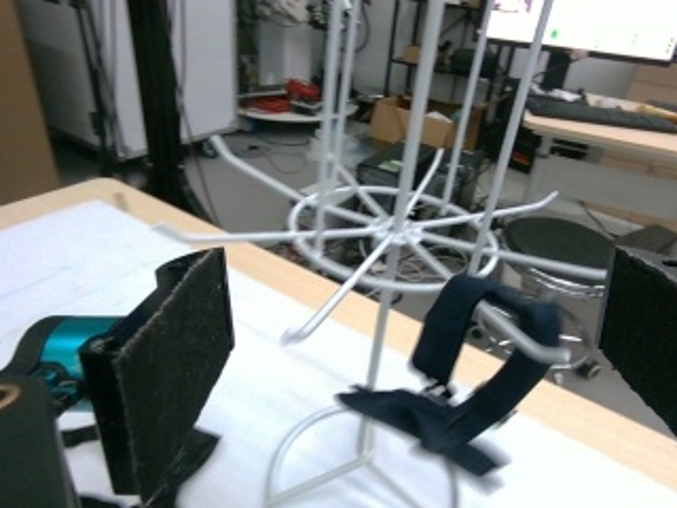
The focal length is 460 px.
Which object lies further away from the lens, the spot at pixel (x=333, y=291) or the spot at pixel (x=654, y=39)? The spot at pixel (x=654, y=39).
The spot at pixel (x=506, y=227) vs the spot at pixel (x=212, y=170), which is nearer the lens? The spot at pixel (x=506, y=227).
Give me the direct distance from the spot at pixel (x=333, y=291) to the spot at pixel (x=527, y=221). 85.2 cm.
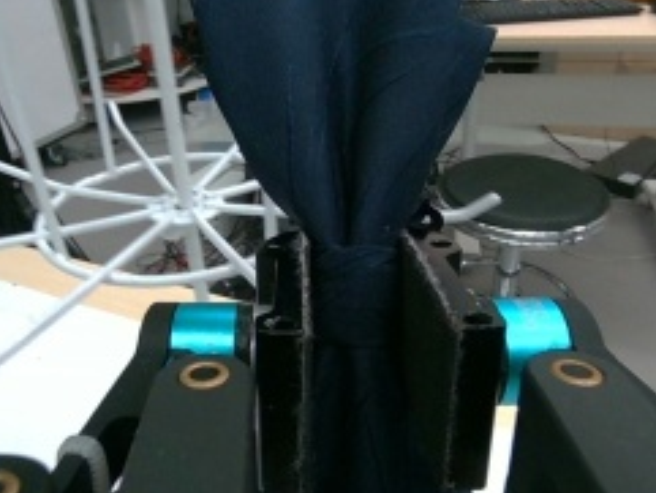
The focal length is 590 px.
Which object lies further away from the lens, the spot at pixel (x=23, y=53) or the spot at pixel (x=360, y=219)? The spot at pixel (x=23, y=53).
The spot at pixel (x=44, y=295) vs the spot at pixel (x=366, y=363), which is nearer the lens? The spot at pixel (x=366, y=363).
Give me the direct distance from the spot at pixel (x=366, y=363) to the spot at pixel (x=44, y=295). 47.9 cm.
